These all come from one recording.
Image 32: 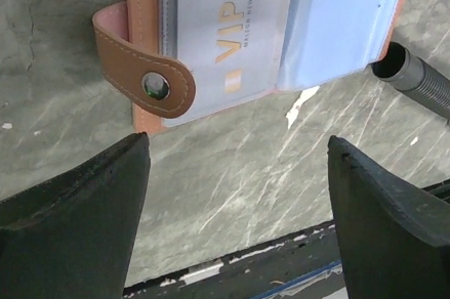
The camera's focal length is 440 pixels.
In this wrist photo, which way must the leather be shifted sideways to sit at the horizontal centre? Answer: Right
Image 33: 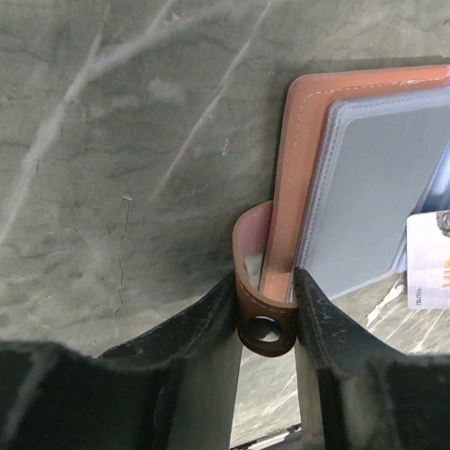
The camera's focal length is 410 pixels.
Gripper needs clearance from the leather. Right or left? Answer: Left
